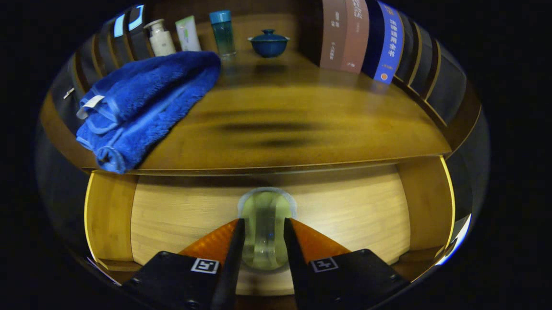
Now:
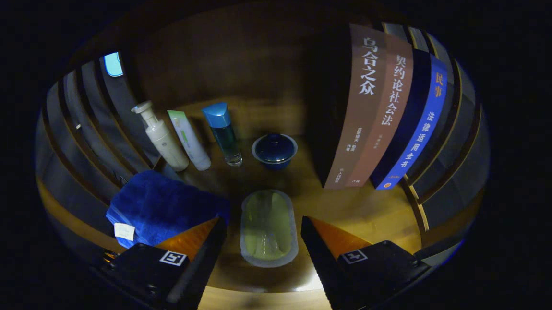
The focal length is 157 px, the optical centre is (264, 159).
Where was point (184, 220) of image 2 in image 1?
[167, 64]
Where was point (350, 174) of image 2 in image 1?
[342, 54]
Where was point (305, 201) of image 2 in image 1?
[301, 73]
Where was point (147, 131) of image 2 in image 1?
[151, 38]
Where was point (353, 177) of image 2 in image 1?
[347, 59]
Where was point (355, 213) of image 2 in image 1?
[357, 88]
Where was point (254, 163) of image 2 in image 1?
[248, 55]
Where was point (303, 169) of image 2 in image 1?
[296, 60]
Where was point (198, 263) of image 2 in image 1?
on the gripper
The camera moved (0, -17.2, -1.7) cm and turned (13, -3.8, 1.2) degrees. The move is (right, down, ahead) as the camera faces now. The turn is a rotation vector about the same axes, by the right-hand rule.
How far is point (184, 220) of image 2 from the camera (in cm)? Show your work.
Same point in image 1: (167, 64)
Lens distortion: too large to triangulate
Estimated depth ≈ 16.1 cm
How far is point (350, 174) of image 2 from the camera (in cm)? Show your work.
Same point in image 1: (342, 54)
Lens distortion: too large to triangulate
Estimated depth ≈ 20.6 cm
